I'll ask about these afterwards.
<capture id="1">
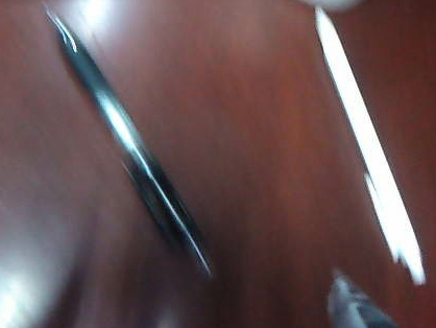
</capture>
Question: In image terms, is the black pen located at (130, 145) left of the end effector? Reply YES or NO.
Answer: YES

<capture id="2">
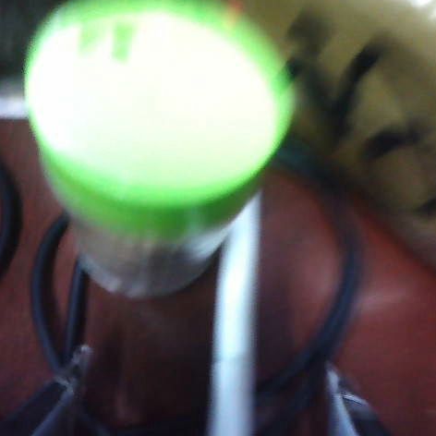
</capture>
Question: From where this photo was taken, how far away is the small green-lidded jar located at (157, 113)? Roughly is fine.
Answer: 8 centimeters

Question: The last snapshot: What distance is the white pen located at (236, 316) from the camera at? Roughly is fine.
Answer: 13 centimeters

